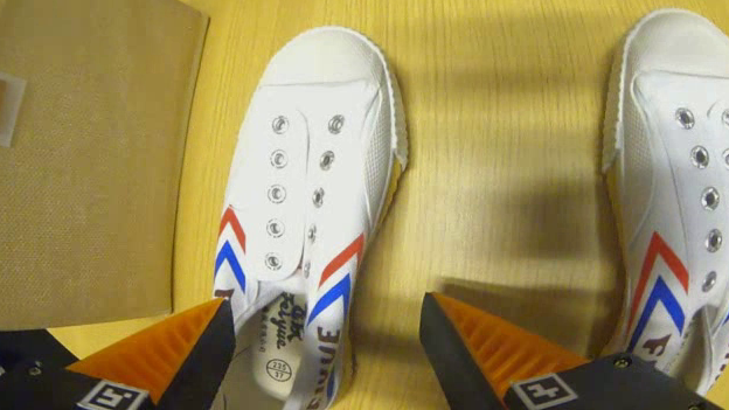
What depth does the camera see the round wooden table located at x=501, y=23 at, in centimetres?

The round wooden table located at x=501, y=23 sits 18.2 centimetres from the camera.

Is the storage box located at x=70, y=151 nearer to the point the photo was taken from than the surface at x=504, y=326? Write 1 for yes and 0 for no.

0

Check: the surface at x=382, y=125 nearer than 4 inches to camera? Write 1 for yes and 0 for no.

0

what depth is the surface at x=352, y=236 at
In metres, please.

From the lens, the surface at x=352, y=236 is about 0.160 metres away.

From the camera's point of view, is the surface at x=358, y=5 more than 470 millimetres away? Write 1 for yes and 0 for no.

0

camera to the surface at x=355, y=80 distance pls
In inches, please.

Seen from the camera, the surface at x=355, y=80 lies at a depth of 6.6 inches.

